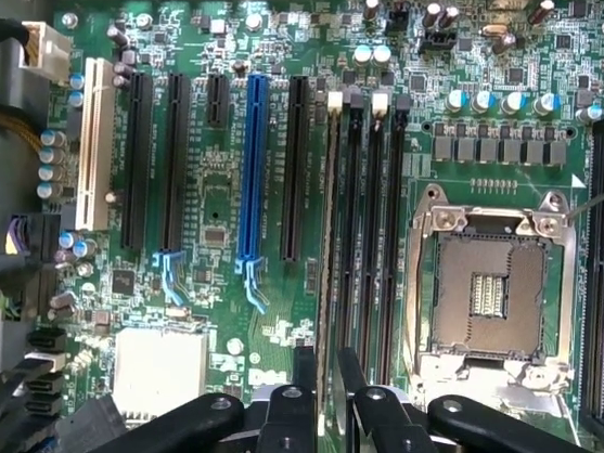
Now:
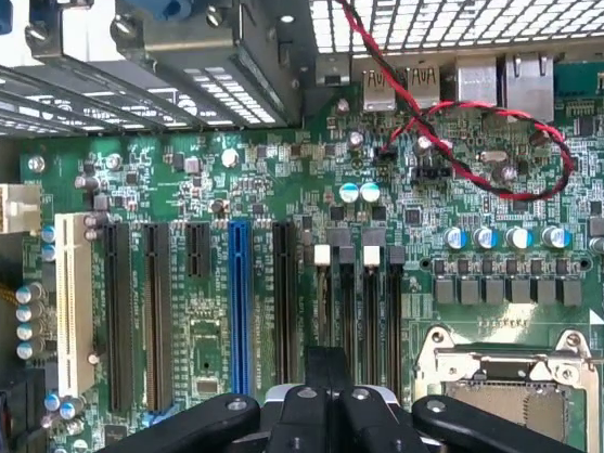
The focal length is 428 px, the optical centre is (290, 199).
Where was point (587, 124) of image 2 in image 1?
[580, 6]
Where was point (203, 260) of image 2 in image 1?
[222, 109]
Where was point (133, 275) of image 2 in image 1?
[154, 128]
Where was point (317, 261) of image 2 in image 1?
[330, 109]
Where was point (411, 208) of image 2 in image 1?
[417, 75]
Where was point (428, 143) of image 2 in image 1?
[438, 9]
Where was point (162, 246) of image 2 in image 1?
[184, 96]
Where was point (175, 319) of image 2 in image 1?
[189, 170]
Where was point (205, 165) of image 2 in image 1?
[230, 28]
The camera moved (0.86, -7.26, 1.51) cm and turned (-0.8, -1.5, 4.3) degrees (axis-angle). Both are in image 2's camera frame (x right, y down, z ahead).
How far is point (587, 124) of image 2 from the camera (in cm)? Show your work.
Same point in image 1: (580, 6)
Lens distortion: small
With the camera's turn undone = (580, 6) rotated by (0.8, 1.5, -4.3) degrees = (583, -27)
Disparity in y = -27 − 124 = -151 px
Pixels from centre = -27 − 199 = -226 px
Depth = (focal length × move down − pixels from centre × move ahead) ÷ disparity = (428 × (-7.26) − (-226) × 1.51) ÷ (-151) = (-3107.28 − (-341.26)) ÷ (-151) = -2766.02 ÷ (-151) = 18.3 cm
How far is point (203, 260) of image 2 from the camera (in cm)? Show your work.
Same point in image 1: (222, 109)
Lens distortion: small
With the camera's turn undone = (222, 109) rotated by (0.8, 1.5, -4.3) degrees = (226, 108)
Disparity in y = 108 − 260 = -152 px
Pixels from centre = 108 − 199 = -91 px
Depth = (focal length × move down − pixels from centre × move ahead) ÷ disparity = (428 × (-7.26) − (-91) × 1.51) ÷ (-152) = (-3107.28 − (-137.41)) ÷ (-152) = -2969.87 ÷ (-152) = 19.5 cm
